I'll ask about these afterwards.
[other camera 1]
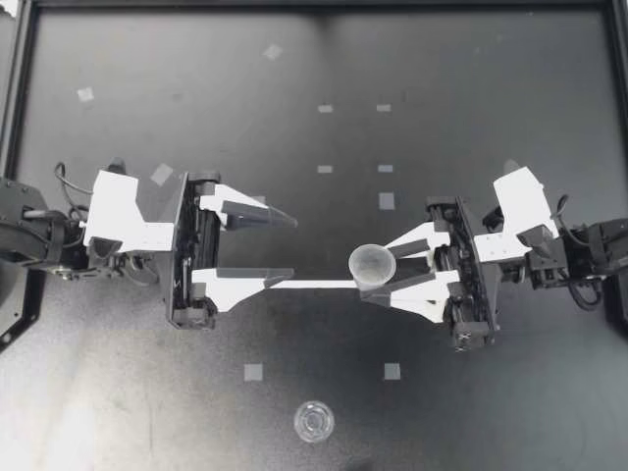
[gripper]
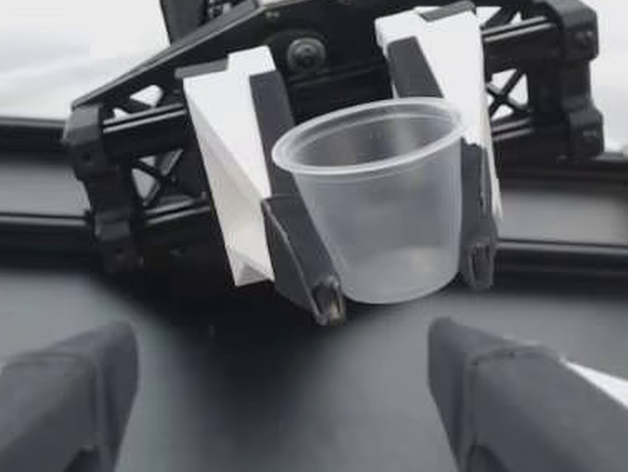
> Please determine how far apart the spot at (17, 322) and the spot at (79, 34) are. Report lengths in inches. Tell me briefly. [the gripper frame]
17.3 inches
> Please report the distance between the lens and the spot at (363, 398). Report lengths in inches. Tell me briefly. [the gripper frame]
I'd say 19.8 inches.
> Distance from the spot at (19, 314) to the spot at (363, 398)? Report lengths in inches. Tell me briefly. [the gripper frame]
roughly 7.4 inches
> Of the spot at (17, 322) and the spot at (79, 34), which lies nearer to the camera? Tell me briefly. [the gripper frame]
The spot at (17, 322) is nearer the lens.
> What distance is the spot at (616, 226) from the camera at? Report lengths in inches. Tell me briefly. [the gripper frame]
Estimated at 28.0 inches.
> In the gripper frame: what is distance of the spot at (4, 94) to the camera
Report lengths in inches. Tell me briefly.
I'd say 36.7 inches.
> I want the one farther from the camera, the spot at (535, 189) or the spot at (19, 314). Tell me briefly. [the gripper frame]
I think the spot at (535, 189).
